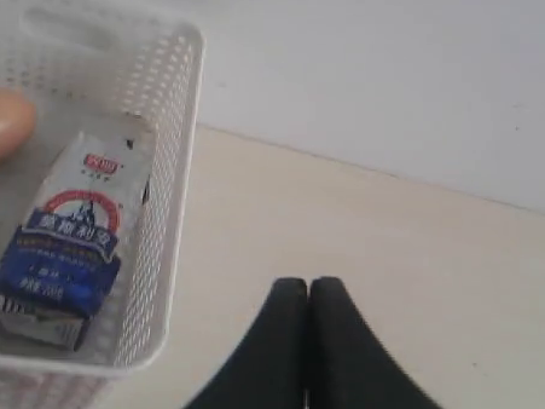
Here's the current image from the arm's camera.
Q1. Work out how far the point at 282,180 is from the camera's viewpoint.
A) 599mm
B) 416mm
A1. B

Q2. Give me the range from the camera to the point at 79,280.
A) 161mm
B) 481mm
C) 278mm
D) 93mm
A2. C

Q3. Tell me the distance between the camera and the point at 237,249.
A) 798mm
B) 371mm
A3. B

Q4. Could you estimate how far the point at 456,238 is from the camera?
A) 446mm
B) 811mm
A4. A

Q5. Give me the depth of the point at 413,304.
A) 808mm
B) 194mm
C) 396mm
A5. C

Q6. How far is the point at 187,343 from me, looking through this camera?
A) 210mm
B) 327mm
C) 135mm
A6. B

